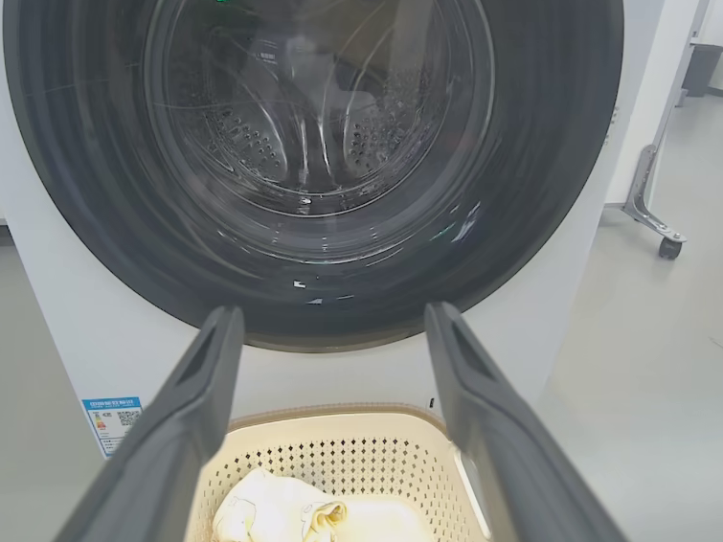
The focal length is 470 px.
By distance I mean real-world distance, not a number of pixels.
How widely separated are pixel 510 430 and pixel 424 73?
1.387 ft

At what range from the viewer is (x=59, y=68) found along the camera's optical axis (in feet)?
1.107

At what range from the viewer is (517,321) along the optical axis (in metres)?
0.578

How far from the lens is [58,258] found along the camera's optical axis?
434mm

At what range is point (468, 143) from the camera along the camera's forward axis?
46.2cm

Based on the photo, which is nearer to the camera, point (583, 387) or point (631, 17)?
point (631, 17)

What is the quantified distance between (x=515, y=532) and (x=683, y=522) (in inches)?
28.38

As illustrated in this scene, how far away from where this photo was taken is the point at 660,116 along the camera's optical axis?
1.189 metres

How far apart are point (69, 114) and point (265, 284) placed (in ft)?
0.738

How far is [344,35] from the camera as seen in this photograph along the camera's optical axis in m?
0.426

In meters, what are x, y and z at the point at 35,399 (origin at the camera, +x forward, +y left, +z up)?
(0.703, 0.521, -0.208)

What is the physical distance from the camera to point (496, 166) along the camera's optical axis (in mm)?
443

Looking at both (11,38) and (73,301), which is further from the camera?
(73,301)

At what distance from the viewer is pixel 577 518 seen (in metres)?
0.063

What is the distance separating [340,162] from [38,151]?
10.87 inches

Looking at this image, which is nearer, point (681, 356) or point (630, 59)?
point (630, 59)

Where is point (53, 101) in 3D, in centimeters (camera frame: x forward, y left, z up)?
(34.5, 24.3, 13.4)

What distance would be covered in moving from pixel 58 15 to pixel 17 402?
0.635 metres

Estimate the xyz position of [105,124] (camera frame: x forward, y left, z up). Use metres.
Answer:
(0.377, 0.216, 0.124)

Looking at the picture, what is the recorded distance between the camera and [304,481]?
56.9 centimetres

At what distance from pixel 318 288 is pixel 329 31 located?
0.242 meters

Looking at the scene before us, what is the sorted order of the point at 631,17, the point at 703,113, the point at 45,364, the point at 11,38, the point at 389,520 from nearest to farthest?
the point at 11,38 → the point at 631,17 → the point at 389,520 → the point at 45,364 → the point at 703,113

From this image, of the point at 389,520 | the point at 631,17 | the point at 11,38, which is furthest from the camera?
the point at 389,520
